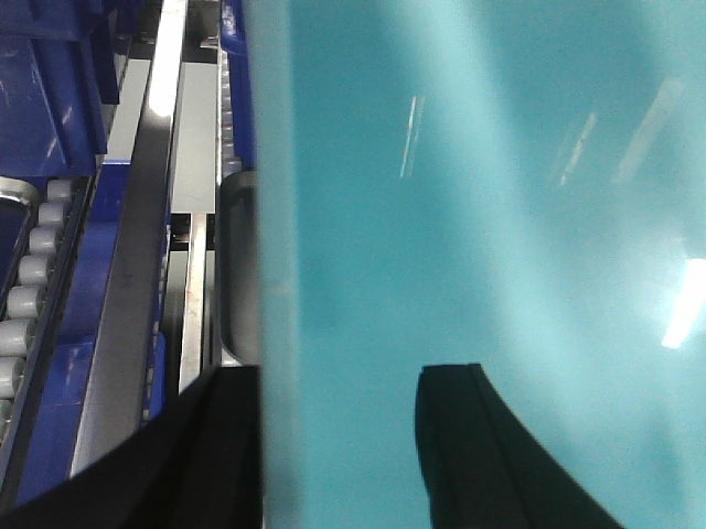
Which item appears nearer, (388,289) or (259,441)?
(259,441)

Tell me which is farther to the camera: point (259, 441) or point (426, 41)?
point (426, 41)

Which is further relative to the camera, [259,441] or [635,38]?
[635,38]

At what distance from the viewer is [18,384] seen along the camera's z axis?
392 mm

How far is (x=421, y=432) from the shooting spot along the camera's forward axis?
104 mm

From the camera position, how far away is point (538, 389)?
0.655ft

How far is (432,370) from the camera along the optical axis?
104 mm

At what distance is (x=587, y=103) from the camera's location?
209 millimetres

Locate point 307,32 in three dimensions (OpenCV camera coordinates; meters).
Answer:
(-0.015, -0.096, 0.251)

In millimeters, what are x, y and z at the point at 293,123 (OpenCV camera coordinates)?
(-21, -53, 246)

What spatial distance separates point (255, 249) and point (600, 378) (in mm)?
383

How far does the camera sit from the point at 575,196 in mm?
206

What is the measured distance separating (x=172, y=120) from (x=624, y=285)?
541 millimetres

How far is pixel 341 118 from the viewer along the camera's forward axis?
23.8cm

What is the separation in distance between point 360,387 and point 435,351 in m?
0.034

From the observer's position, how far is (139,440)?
0.277ft

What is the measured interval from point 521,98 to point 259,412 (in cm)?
16.4

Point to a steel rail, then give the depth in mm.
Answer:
(142, 222), 492 mm
